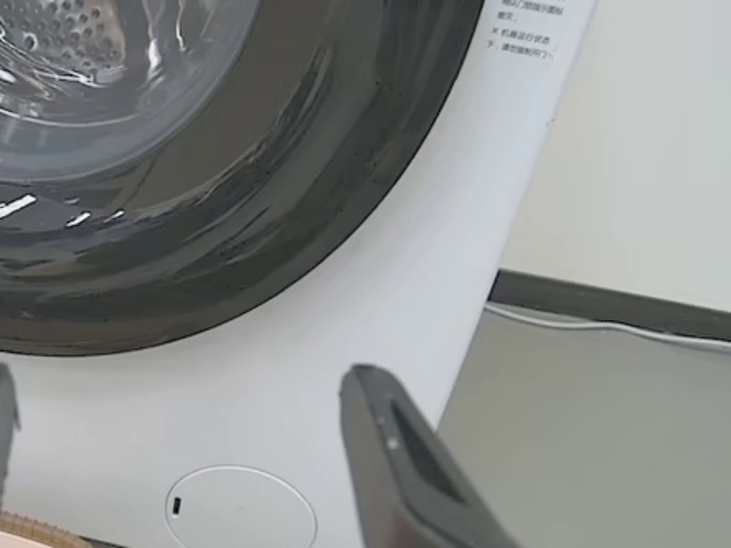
Where along the depth axis is the spot at (167, 76), counting from the camera? (Unit: millimetres) Number only.
Answer: 406
Please report the distance between the lens and the spot at (339, 106). (Unit: millimetres) Number only.
Answer: 374
Checking: how far is the spot at (542, 514) from my camera right now? (Unit: millimetres) Number only.
Answer: 722
I want to know how far the spot at (339, 155) is from the camera. (Unit: millimetres) Number only.
Answer: 386
What's the distance to the spot at (55, 195) from the camera position? (Unit: millimetres) Number only.
Answer: 413
please estimate depth for the spot at (197, 334)
(Unit: millimetres) Number only.
Answer: 474
How much distance separates the camera from the spot at (159, 198)? (Unit: millimetres) Number only.
Answer: 404
